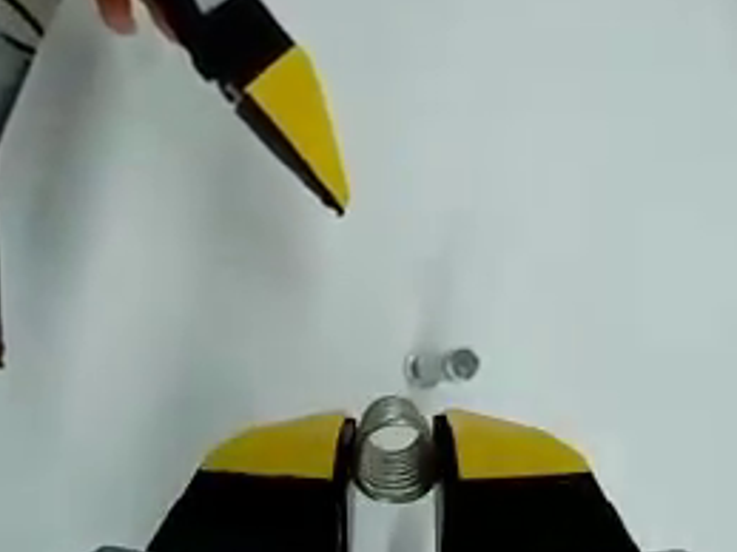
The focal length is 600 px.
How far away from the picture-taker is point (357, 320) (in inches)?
9.88

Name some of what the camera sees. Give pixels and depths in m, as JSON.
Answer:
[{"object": "spring", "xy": [394, 450], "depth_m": 0.119}]

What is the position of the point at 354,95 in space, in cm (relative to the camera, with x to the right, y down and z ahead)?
(-0.7, -8.3, 26.9)

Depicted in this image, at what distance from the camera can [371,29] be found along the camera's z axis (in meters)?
0.278

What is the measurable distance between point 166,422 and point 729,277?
0.278 m

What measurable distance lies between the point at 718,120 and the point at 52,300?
0.353m

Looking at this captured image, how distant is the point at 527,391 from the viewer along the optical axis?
9.97 inches

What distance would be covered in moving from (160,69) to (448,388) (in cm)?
19.4

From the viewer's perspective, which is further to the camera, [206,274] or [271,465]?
[206,274]

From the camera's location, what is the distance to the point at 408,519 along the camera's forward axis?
0.779 feet

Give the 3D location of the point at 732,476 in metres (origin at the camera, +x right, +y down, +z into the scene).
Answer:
(0.181, 0.112, 0.257)

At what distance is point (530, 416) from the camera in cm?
25.1

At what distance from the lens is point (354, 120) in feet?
0.876

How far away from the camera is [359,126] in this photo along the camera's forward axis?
0.876 ft

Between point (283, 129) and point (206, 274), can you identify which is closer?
point (283, 129)

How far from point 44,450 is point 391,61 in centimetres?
24.0

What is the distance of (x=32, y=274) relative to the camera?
0.236 metres
